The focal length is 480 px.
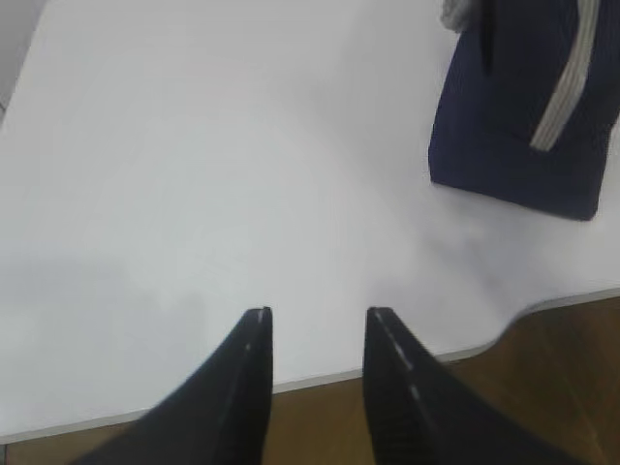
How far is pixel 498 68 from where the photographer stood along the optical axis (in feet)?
1.050

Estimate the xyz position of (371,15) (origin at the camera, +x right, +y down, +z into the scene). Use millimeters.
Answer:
(82, -269, 643)

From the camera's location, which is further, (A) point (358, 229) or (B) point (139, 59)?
(B) point (139, 59)

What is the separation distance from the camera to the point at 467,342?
352 mm

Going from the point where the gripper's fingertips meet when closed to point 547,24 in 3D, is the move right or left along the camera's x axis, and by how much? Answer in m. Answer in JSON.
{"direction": "right", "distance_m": 0.141}

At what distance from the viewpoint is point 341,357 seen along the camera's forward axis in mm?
349

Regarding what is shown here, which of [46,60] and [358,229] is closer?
[358,229]

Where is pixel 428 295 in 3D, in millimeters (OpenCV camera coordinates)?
(94, 63, 377)

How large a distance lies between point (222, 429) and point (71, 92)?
1.962 ft

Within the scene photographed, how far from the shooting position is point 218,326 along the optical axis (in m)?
0.370

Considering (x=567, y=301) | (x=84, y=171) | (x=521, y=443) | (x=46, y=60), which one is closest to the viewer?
(x=521, y=443)

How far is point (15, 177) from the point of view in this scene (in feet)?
1.593

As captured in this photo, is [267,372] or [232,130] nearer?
[267,372]

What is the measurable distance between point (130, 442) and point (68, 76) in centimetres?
62.8

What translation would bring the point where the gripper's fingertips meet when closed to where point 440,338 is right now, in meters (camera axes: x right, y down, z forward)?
(0.094, 0.055, 0.235)

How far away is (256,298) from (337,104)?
0.255 metres

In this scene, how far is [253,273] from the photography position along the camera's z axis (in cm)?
39.8

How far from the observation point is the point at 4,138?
525mm

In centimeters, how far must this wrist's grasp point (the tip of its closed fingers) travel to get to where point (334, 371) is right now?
23.7

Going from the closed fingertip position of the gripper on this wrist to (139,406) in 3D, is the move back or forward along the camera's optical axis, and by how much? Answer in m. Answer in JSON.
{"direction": "forward", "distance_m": 0.216}

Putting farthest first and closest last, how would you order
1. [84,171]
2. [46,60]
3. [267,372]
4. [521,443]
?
[46,60] > [84,171] > [267,372] > [521,443]

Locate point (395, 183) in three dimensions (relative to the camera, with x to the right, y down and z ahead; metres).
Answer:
(0.082, -0.032, 0.454)

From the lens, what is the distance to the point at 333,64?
581 mm

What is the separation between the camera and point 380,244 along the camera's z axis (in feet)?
1.345

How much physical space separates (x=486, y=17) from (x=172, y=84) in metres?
0.387

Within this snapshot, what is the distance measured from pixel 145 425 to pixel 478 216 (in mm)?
395

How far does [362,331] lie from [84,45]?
53.6cm
